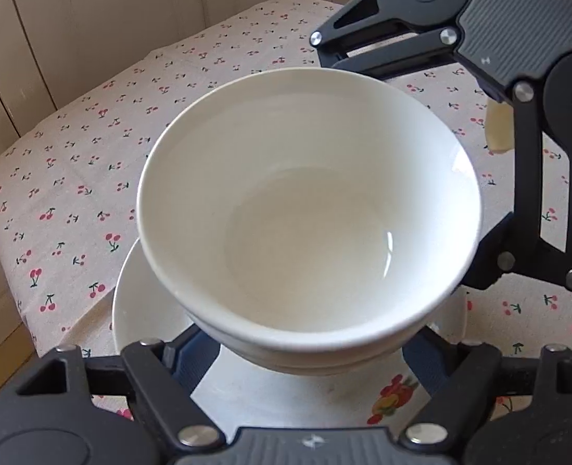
is the cherry-print tablecloth @ (72, 171) more distant from the lens than the spot at pixel (21, 309)
Reply YES or NO.
YES
From this vantage point, how far off is the spot at pixel (18, 54), in m?
0.498 meters
What's the depth to the spot at pixel (455, 397), in m?
0.072 meters
